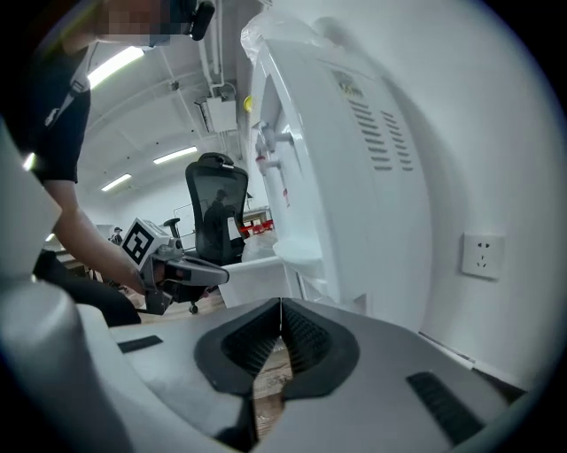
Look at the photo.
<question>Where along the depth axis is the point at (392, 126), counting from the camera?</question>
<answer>16 cm.</answer>
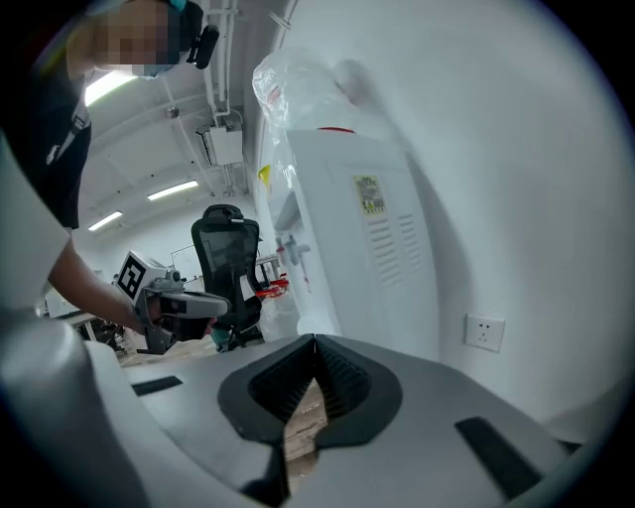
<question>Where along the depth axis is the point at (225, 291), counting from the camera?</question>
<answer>83 cm.</answer>
